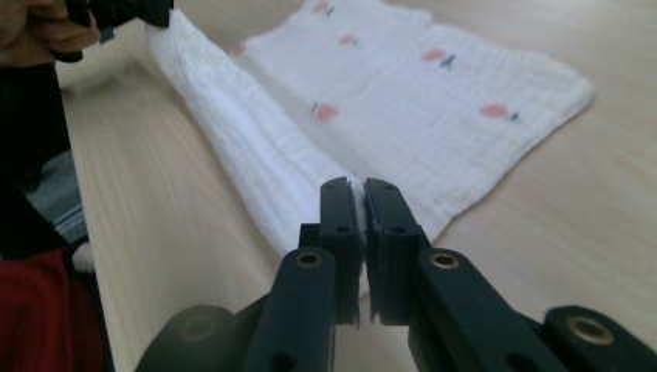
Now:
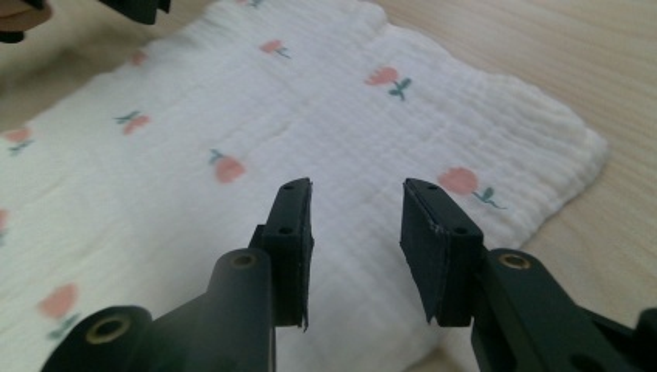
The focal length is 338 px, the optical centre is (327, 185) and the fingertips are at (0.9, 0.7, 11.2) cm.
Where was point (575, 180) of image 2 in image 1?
[572, 107]
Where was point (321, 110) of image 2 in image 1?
[390, 77]
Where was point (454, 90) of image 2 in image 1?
[487, 61]
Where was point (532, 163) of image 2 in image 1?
[544, 98]
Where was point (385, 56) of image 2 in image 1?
[433, 43]
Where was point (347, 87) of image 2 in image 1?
[408, 63]
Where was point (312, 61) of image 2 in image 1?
[379, 48]
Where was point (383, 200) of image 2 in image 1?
[442, 124]
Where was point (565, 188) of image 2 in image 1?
[567, 111]
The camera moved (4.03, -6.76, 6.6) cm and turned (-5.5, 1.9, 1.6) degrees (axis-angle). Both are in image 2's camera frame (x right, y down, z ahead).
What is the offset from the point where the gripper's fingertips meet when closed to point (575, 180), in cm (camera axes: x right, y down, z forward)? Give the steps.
Match in image 1: (572, 107)
Lens distortion: small
With the camera's turn undone = (572, 107) rotated by (5.5, -1.9, -1.6) degrees = (559, 67)
Shift in y = 67 - 180 = -113 px
Pixels from centre = 67 - 185 = -118 px
Depth = (focal length * move down - pixels from centre * move ahead) / shift = (338 * (-6.76) - (-118) * 6.6) / (-113) = (-2284.88 - (-778.8)) / (-113) = -1506.08 / (-113) = 13.3 cm
Right of the camera = (x - centre x) * depth / focal length = (575 - 327) * 13.3 / 338 = 9.8 cm
Down from the camera = (y - centre y) * depth / focal length = (180 - 185) * 13.3 / 338 = -0.2 cm
From the fingertips = (right, down, depth) - fingertips = (9.8, -0.2, 13.3) - (0.9, 0.7, 11.2) = (8.9, -0.9, 2.1) cm
Is that point where the fingertips would close? no
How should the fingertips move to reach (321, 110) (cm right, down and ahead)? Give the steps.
Match in image 1: (390, 77)
Lens distortion: small
With the camera's turn undone = (390, 77) rotated by (5.5, -1.9, -1.6) degrees = (377, 39)
Shift in y = 39 - 110 = -71 px
Pixels from centre = 39 - 185 = -146 px
Depth = (focal length * move down - pixels from centre * move ahead) / shift = (338 * (-6.76) - (-146) * 6.6) / (-71) = (-2284.88 - (-963.6)) / (-71) = -1321.28 / (-71) = 18.6 cm
Right of the camera = (x - centre x) * depth / focal length = (321 - 327) * 18.6 / 338 = -0.3 cm
Down from the camera = (y - centre y) * depth / focal length = (110 - 185) * 18.6 / 338 = -4.1 cm
From the fingertips = (right, down, depth) - fingertips = (-0.3, -4.1, 18.6) - (0.9, 0.7, 11.2) = (-1.2, -4.8, 7.4) cm
Is that point where the fingertips would close? no
